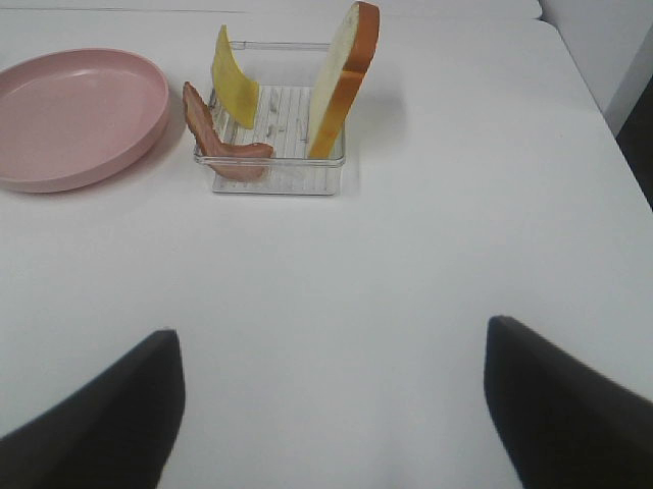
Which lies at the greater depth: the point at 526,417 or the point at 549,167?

the point at 549,167

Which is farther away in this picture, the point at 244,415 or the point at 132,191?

the point at 132,191

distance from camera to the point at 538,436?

9.6 cm

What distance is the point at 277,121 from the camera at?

54.5 cm

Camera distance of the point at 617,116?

54.6 cm

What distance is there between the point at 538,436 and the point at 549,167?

45.1 cm

